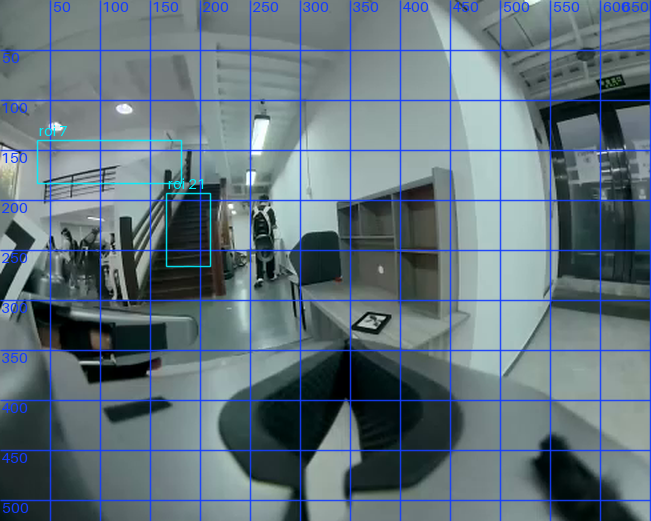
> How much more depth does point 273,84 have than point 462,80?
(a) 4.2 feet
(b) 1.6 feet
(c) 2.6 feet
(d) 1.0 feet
a
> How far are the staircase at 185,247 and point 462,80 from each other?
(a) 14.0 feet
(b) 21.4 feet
a
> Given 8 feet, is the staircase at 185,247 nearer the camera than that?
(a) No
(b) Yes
a
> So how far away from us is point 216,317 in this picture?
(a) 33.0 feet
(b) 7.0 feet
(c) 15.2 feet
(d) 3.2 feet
b
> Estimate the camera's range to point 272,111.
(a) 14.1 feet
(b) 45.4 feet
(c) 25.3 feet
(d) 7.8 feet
d
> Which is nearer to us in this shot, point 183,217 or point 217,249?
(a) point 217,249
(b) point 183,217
a
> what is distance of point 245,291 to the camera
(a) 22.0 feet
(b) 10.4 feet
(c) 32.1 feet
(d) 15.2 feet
b
